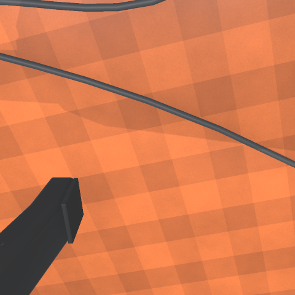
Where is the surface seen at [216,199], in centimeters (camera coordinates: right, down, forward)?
(5.1, 3.8, 25.9)

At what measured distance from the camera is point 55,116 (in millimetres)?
240

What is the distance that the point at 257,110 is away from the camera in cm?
22.2

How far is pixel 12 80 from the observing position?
0.758 feet

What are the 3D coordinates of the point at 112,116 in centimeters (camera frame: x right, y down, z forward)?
(-2.3, -2.0, 23.6)

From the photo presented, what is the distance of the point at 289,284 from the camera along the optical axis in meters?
0.294

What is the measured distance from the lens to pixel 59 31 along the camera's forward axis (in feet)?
0.698

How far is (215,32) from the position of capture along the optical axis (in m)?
0.202

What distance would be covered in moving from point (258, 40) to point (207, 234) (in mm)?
151

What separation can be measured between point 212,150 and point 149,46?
81 millimetres

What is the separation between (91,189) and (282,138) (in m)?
0.140

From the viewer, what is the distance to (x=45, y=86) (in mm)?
231

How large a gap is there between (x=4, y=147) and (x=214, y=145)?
14.5 centimetres

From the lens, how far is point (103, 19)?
207 mm

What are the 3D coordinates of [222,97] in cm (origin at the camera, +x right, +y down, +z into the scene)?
(4.7, -3.2, 22.1)

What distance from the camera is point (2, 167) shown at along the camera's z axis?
265mm
